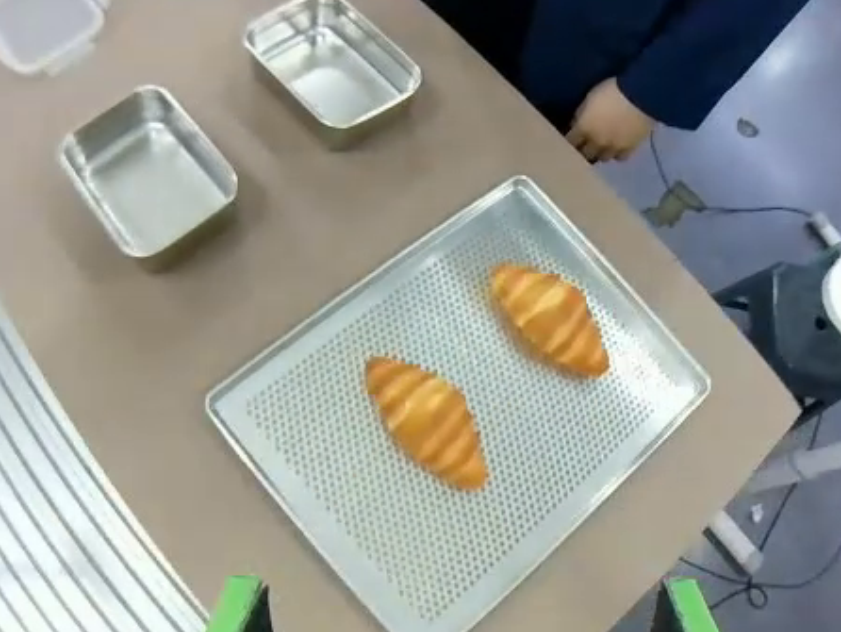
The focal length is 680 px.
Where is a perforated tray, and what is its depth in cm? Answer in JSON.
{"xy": [430, 553], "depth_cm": 59.1}
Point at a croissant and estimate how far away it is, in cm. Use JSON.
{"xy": [425, 415], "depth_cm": 57.5}
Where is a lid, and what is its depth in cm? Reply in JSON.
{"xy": [44, 16], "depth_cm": 65.6}
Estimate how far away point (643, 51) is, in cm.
69.4
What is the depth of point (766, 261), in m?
1.871
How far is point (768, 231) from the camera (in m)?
1.904
